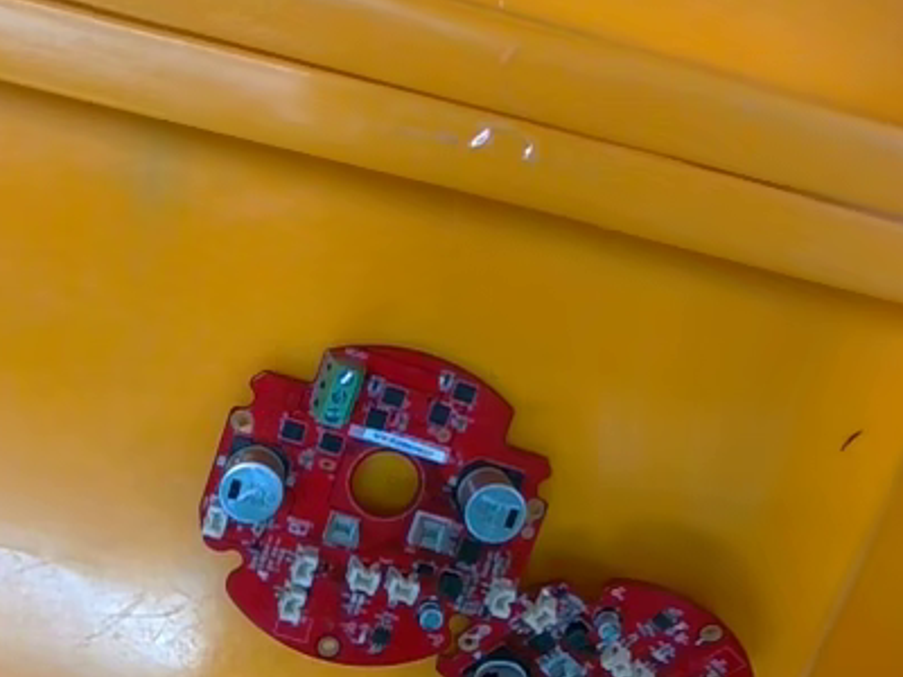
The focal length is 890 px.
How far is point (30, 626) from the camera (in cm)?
26.3
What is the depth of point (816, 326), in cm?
24.1
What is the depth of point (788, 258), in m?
0.168
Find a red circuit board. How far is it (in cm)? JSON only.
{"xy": [411, 576], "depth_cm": 24.5}
